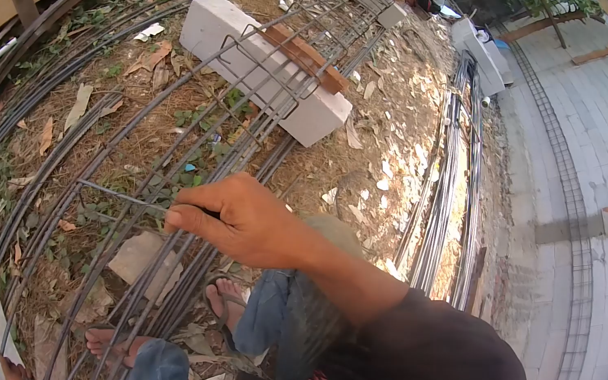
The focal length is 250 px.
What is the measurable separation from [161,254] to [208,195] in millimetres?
270

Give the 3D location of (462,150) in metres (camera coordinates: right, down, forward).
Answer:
(1.278, -0.330, 1.720)

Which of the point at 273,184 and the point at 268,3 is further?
the point at 268,3

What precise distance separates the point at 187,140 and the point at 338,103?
1.450ft

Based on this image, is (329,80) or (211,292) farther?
(329,80)

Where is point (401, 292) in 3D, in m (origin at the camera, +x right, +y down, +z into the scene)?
(0.142, 0.146, 0.321)

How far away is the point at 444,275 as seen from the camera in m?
1.25

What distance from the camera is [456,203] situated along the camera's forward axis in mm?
1435

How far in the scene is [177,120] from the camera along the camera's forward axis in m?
0.62

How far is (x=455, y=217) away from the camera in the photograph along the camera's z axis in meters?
1.42

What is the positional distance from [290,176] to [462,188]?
4.617 ft

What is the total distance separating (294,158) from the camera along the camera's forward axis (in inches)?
32.93

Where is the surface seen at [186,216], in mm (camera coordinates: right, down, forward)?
(-99, 21, 195)

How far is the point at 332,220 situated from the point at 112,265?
48.9cm

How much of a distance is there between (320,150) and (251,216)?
29.01 inches

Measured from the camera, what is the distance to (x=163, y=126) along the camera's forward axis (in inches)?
23.44

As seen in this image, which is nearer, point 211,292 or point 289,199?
point 211,292

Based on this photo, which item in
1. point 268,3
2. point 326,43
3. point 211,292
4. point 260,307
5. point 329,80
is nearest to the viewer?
point 260,307

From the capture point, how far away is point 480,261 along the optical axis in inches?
59.79

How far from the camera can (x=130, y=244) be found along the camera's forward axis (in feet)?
1.50

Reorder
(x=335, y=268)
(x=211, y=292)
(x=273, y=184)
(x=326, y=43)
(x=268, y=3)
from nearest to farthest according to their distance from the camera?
1. (x=335, y=268)
2. (x=211, y=292)
3. (x=273, y=184)
4. (x=268, y=3)
5. (x=326, y=43)

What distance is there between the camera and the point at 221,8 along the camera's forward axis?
0.56m

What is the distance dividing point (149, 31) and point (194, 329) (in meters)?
0.91
